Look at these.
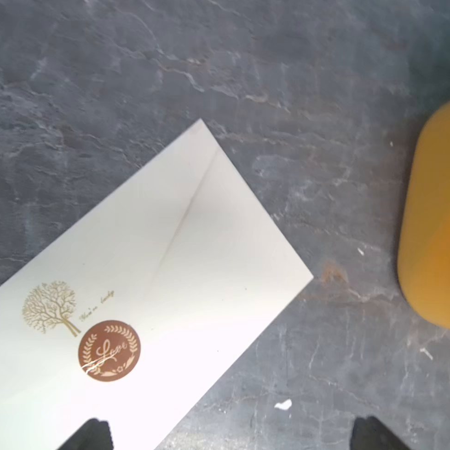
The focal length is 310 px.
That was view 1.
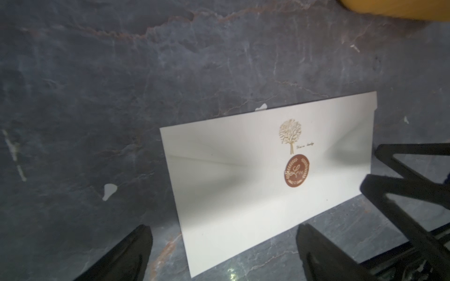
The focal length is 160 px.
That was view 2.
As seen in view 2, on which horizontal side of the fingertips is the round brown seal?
right
